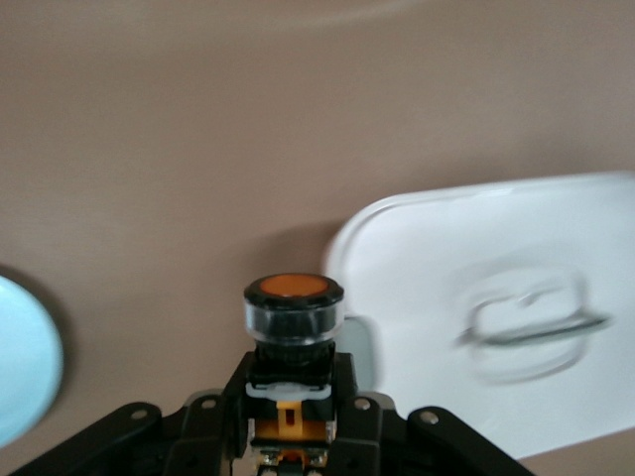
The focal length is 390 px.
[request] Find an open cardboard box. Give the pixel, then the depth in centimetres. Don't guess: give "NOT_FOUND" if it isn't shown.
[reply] NOT_FOUND
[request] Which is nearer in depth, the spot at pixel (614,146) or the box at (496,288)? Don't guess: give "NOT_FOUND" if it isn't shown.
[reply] box at (496,288)
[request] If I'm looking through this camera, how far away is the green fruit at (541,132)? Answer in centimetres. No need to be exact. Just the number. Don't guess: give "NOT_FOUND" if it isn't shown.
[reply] NOT_FOUND
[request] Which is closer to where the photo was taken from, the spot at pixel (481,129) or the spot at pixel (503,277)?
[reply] spot at pixel (503,277)
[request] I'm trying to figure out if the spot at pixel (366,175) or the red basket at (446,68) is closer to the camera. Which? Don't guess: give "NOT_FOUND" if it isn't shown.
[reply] NOT_FOUND
